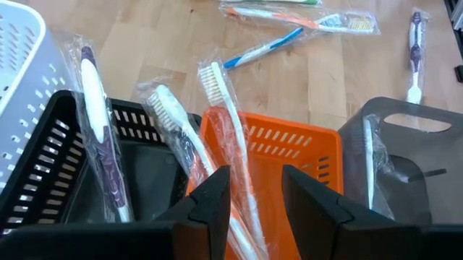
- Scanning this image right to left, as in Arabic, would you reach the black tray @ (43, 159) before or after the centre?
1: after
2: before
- 1
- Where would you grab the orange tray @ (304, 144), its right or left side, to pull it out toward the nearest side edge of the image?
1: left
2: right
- 2
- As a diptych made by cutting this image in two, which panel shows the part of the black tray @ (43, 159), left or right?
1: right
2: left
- 2
